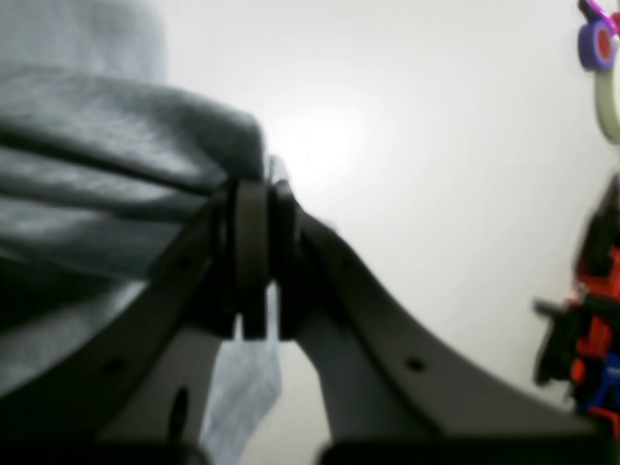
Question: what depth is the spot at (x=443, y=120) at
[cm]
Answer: It's about 34.3 centimetres away.

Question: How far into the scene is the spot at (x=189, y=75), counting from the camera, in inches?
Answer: Approximately 7.8 inches.

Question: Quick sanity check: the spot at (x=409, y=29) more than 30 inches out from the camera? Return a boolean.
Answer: False

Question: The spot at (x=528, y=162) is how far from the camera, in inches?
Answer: About 16.9 inches from the camera.

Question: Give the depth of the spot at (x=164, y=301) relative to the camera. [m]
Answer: The spot at (x=164, y=301) sits about 0.070 metres away.

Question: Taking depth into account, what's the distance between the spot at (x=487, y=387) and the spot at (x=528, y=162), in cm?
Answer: That's roughly 43.6 centimetres.

